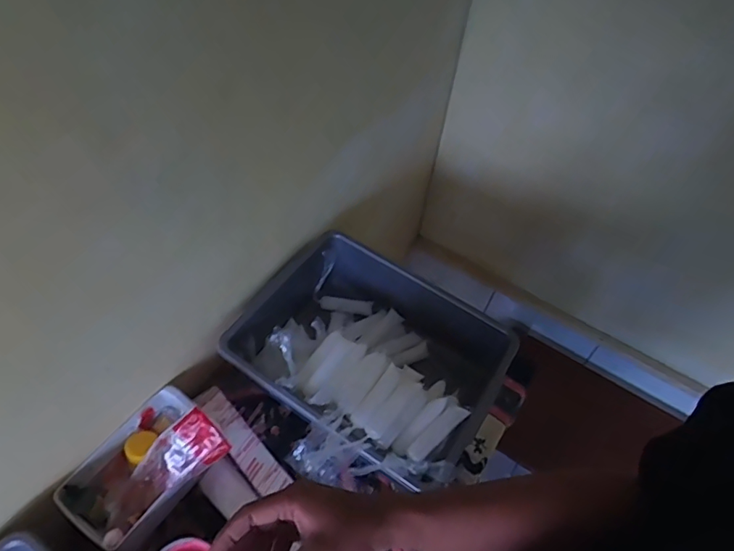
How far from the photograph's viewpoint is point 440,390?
30.26 inches

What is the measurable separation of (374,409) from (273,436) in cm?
19.2

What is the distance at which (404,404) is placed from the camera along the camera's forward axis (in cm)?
71.4

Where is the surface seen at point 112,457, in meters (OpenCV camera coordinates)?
(-0.352, 0.252, 0.696)

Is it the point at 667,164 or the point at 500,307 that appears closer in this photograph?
the point at 667,164

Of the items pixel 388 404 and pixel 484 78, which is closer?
pixel 388 404

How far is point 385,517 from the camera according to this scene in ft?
1.407

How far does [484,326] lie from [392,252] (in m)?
0.647

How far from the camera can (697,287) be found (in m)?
1.108

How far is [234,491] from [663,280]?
39.14 inches

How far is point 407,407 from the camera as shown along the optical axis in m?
0.712

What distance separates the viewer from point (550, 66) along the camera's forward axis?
2.887 feet

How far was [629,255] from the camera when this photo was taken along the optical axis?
3.679 ft

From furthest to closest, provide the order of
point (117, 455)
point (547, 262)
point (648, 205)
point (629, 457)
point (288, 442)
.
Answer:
point (547, 262)
point (629, 457)
point (648, 205)
point (288, 442)
point (117, 455)

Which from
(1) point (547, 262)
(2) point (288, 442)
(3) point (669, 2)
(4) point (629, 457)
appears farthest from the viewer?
(1) point (547, 262)

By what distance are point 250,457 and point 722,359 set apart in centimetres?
117.3

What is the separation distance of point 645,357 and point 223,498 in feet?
3.466

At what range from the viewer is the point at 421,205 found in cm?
137.8

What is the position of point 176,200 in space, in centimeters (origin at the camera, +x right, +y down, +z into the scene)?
(-21.9, -8.7, 57.9)

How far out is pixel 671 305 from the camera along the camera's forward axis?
118.0 centimetres

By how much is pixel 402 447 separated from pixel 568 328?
0.775 meters

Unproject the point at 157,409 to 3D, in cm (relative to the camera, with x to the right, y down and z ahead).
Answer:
(-30.8, 19.7, 73.9)

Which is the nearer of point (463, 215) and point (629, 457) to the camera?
point (629, 457)
